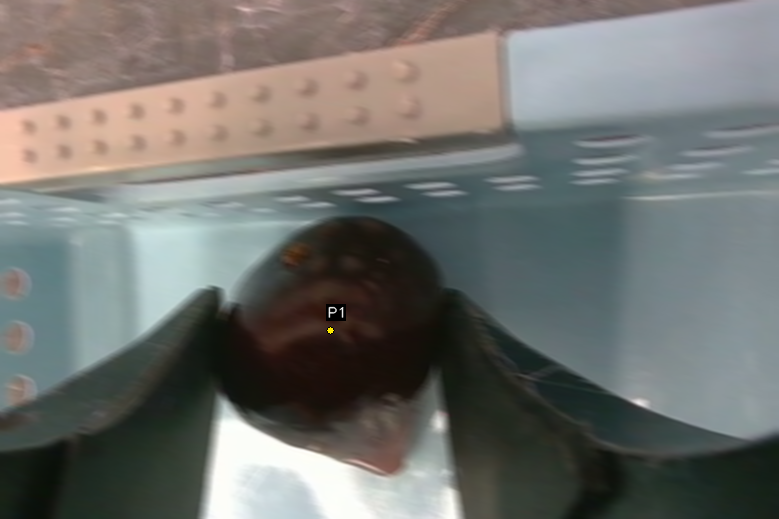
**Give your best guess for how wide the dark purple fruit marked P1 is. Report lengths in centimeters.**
4.4

